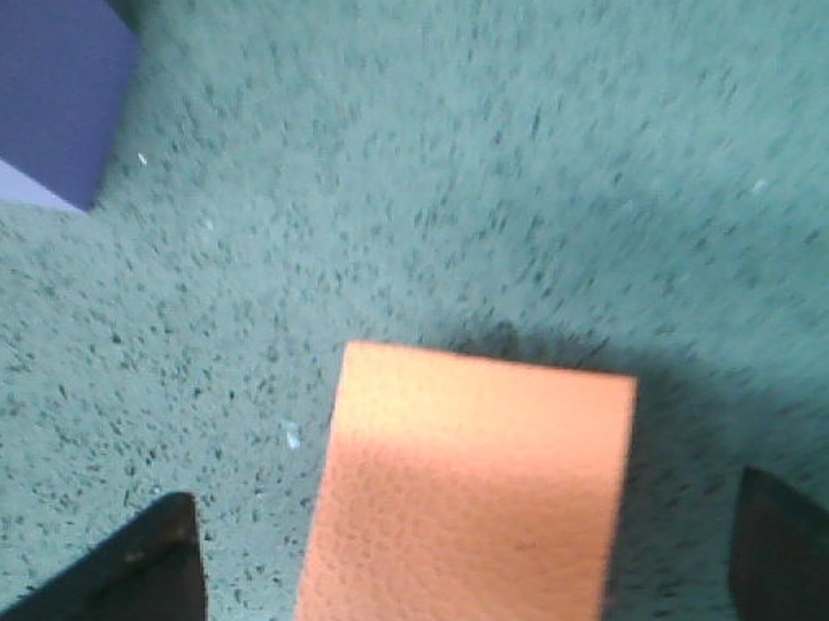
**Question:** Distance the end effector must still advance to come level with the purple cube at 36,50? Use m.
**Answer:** 0.119 meters

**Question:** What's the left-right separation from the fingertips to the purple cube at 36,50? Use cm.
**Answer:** 11.1 centimeters left

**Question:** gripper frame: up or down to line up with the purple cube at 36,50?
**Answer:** up

